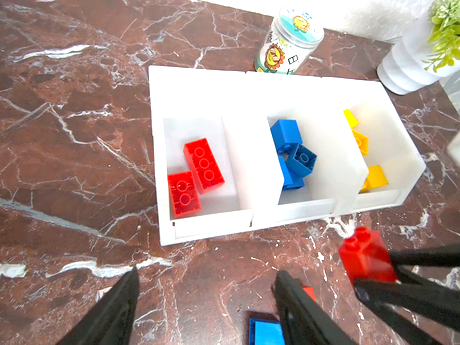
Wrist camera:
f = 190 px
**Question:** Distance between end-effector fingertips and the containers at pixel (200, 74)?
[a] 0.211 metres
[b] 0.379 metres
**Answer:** a

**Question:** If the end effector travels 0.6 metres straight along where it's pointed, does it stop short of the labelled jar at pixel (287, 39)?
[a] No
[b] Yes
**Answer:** a

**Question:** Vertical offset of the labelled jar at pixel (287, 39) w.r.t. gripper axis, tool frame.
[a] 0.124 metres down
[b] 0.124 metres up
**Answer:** b

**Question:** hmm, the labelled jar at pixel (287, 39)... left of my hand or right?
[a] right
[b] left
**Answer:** a

